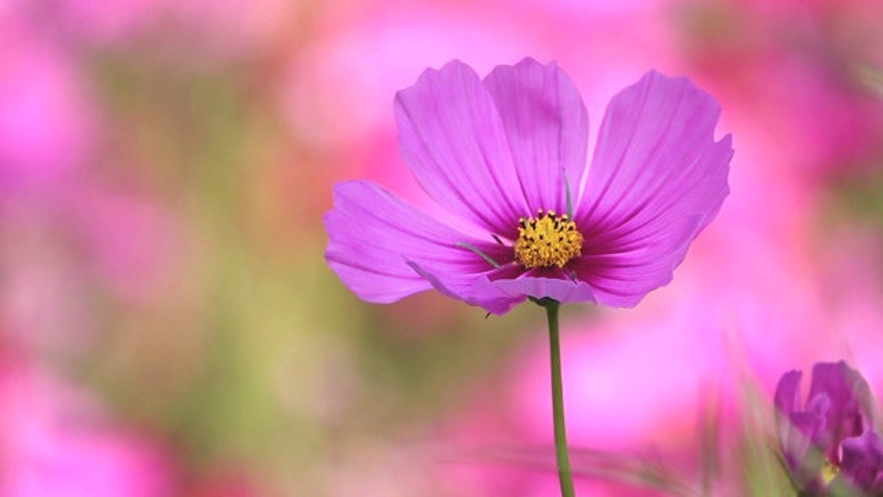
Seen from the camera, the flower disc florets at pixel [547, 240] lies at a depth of 37.5 cm.
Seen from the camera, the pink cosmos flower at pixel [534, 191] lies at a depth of 36.2 cm.
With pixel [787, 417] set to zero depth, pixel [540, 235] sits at 5.5 cm.
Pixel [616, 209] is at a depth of 35.2 cm.
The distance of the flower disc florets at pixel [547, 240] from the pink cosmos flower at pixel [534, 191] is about 1.6 cm.
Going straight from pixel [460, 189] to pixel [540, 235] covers 2.6 cm.
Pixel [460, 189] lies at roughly 35.4 cm from the camera.
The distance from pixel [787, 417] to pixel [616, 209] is 5.2 cm.
